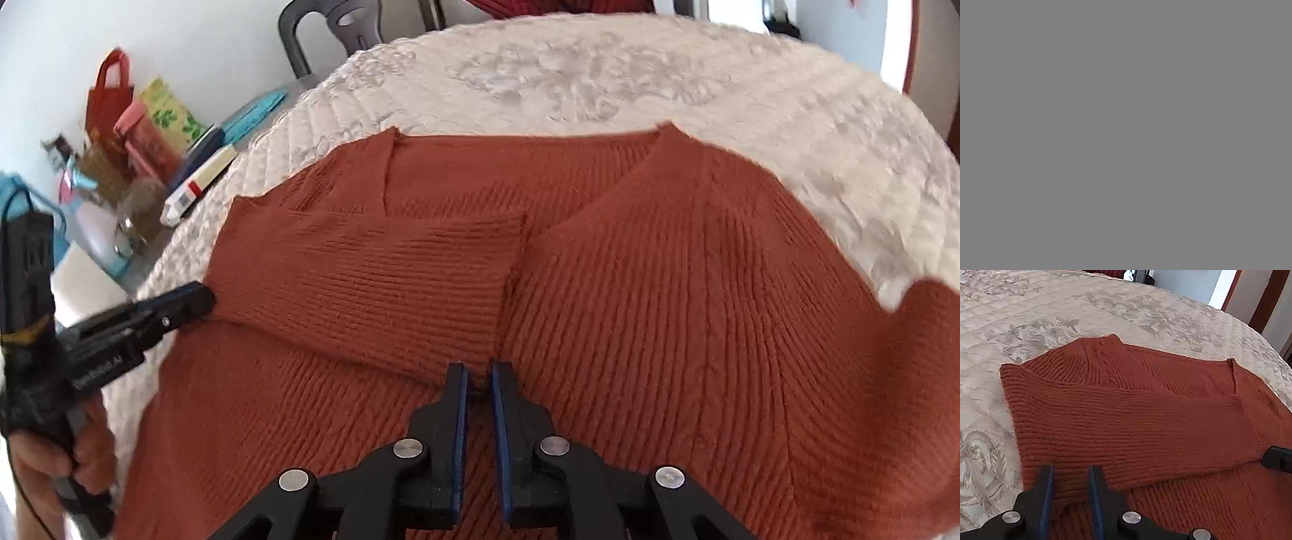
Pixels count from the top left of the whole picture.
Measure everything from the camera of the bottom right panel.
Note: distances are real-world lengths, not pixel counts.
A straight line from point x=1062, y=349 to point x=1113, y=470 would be 12.4 cm long.
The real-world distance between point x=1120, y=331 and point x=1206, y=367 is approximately 11.5 cm.
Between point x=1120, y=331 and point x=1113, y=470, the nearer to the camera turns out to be point x=1113, y=470.
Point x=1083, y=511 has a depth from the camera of 11.1 cm.
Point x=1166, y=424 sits 17.1 cm from the camera.
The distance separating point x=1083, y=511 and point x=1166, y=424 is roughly 8.9 cm.
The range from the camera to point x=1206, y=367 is 27.8 cm.
